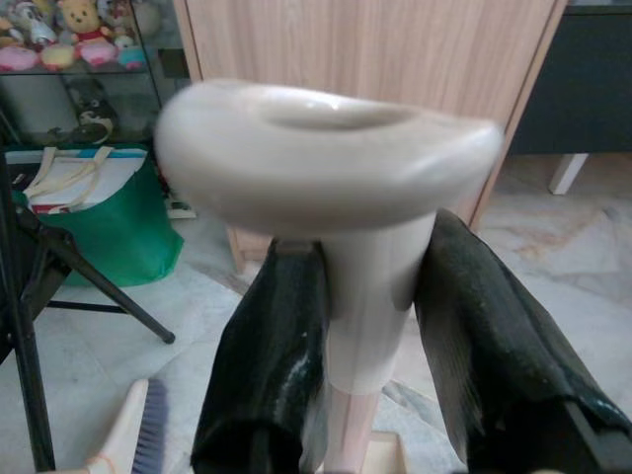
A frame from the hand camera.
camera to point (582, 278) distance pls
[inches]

39.9 in

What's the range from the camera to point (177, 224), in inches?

44.9 in

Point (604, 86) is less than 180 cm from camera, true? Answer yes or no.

yes

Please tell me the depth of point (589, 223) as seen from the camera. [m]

1.158 m

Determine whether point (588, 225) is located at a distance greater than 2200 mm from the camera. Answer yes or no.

no

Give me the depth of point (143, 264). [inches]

37.5 in

